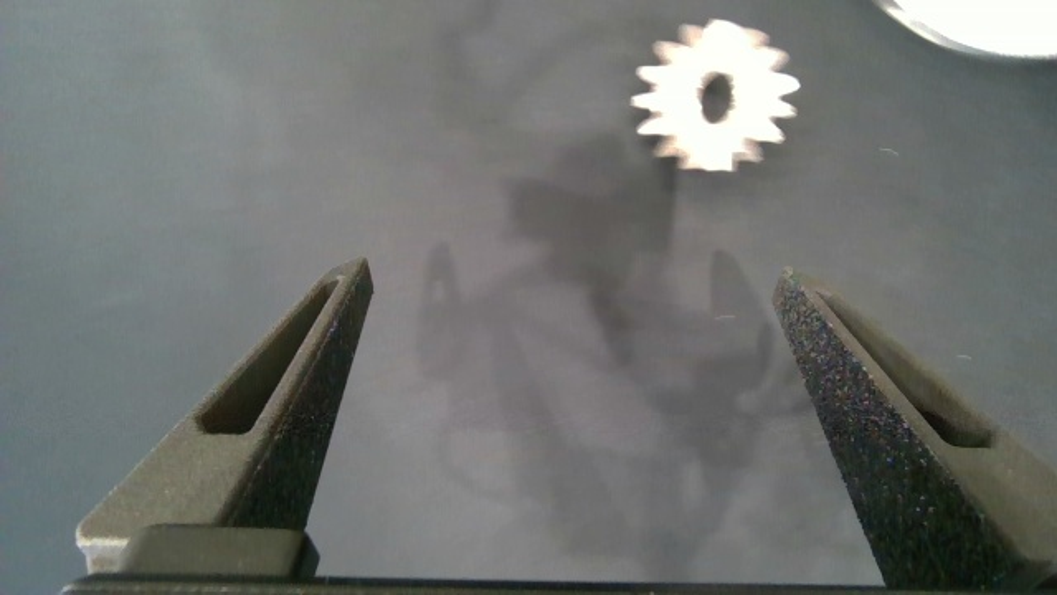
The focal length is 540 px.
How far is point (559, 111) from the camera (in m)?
0.184
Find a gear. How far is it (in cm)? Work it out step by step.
Position in the image: (724, 50)
Opposite edges: (653, 88), (791, 105)
Apparent size = √((791 - 653)² + (105 - 88)²) = 139 px
Physical size ≈ 4.0 cm
Distance from the camera = focal length × physical size / apparent size = 540 × 4.0 / 139 = 15.5 cm
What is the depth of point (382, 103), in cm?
18.6
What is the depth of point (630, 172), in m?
0.187
